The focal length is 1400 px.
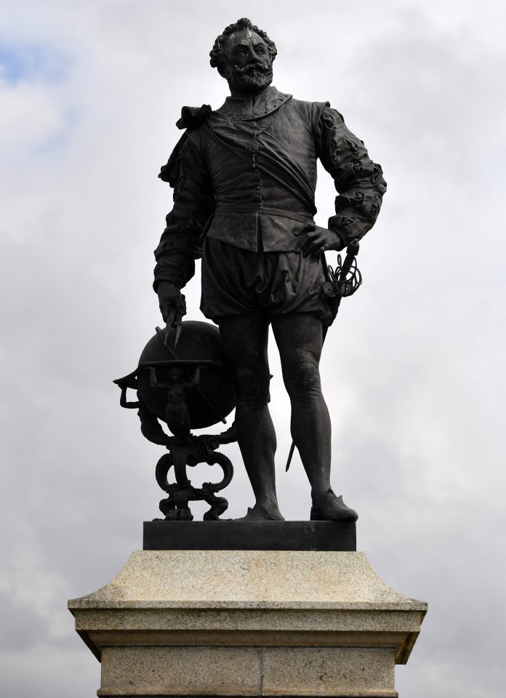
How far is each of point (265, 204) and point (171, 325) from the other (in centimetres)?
115

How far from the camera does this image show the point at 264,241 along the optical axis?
10.1 metres

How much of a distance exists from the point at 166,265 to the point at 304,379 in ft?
5.01

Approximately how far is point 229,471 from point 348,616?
173 centimetres

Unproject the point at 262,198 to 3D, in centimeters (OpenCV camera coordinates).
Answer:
(7, -112, 1035)

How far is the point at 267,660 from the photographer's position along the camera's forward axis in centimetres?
908

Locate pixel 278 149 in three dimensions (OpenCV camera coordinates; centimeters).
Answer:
(19, -148, 1036)

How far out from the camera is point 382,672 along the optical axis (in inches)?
358

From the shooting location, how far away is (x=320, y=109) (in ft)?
34.9

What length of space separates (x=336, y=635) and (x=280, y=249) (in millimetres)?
2815

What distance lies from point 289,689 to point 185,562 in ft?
3.75

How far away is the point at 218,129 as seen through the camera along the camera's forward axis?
10.6 meters

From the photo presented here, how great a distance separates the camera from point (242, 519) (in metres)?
9.91

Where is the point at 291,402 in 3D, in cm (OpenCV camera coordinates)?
(28, 39, 1020)

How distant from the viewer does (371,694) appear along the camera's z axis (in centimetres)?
901

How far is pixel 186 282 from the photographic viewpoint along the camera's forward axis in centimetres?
1093

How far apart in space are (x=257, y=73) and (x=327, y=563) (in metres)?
3.76

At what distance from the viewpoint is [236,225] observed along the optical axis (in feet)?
33.8
